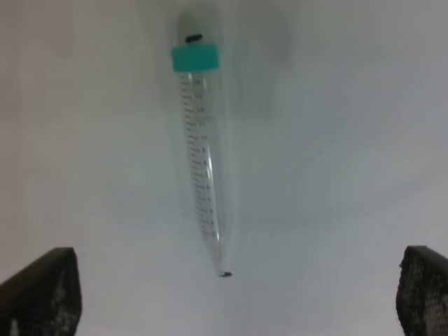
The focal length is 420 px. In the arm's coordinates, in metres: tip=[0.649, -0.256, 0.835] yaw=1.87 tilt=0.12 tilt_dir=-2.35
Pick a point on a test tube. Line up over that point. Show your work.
Test tube: at (203, 161)
Spot straight below the gripper: (242, 172)
Offset right in the image ≈ -0.020 m
Offset up in the image ≈ 0.006 m
Image right, in the arm's axes = (cos(yaw), sin(yaw)) = (cos(1.87), sin(1.87)) = (-0.295, 0.956)
Image up, in the arm's axes = (-sin(yaw), cos(yaw)) = (-0.956, -0.295)
Move = offset right * image right + offset up * image up = -0.020 * (-0.295, 0.956) + 0.006 * (-0.956, -0.295) = (0.000, -0.021) m
Target = tip + move = (0.649, -0.256) + (0.000, -0.021) = (0.649, -0.277) m
Distance to move = sqrt(0.000^2 + (-0.021)^2) = 0.021 m
Lined up to begin with (within 0.02 m)? 0.021 >= 0.02, so no
